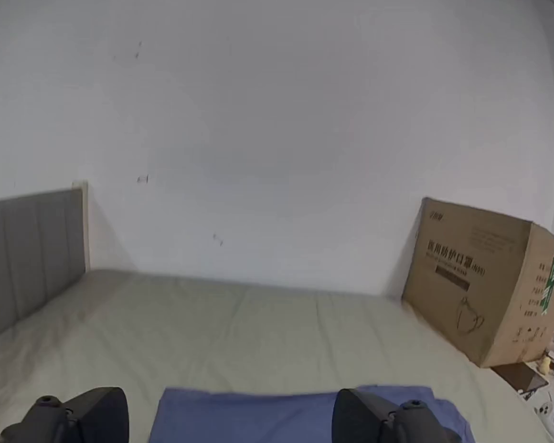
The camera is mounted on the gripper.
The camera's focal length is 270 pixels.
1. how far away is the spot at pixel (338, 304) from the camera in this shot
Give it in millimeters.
1041 mm
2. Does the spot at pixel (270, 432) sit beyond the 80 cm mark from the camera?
no
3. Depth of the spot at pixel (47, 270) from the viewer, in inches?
26.8 in
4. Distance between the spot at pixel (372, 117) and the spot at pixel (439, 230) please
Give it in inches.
22.1 in
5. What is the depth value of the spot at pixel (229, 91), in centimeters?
102.8 cm
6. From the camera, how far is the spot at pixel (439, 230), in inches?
42.9 in
